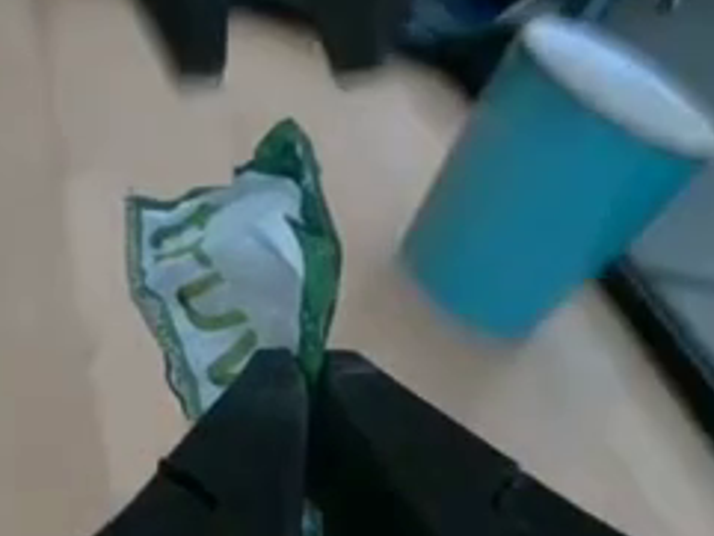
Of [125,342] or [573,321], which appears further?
[573,321]

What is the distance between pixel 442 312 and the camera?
450 millimetres

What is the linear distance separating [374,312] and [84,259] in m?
0.134

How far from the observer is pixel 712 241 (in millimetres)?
3115

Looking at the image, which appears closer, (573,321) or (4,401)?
(4,401)

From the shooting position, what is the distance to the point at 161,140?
1.443 feet

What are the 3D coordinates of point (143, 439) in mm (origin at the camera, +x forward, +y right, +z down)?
(304, -69, 55)

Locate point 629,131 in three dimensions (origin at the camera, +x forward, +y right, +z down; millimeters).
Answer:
(385, 102, -53)

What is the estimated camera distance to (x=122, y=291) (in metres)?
0.350

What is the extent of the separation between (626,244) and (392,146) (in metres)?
0.165

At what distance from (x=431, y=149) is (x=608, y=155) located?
0.632ft

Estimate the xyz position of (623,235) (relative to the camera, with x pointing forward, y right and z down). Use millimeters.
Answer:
(423, 109, -14)

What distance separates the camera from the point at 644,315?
520 mm

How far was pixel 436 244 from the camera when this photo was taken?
1.447 ft

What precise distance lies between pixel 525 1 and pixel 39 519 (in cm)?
299.1

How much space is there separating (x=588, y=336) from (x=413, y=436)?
0.434 metres

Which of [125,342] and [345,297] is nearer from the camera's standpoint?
[125,342]

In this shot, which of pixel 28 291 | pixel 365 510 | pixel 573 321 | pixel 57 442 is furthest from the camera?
pixel 573 321

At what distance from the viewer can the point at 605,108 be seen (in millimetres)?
385

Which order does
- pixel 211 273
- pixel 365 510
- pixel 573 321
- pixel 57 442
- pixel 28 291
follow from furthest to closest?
pixel 573 321, pixel 28 291, pixel 57 442, pixel 211 273, pixel 365 510

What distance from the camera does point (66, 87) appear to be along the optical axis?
17.11 inches

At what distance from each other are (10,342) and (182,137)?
17.4cm

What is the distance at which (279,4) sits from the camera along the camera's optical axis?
60.1cm
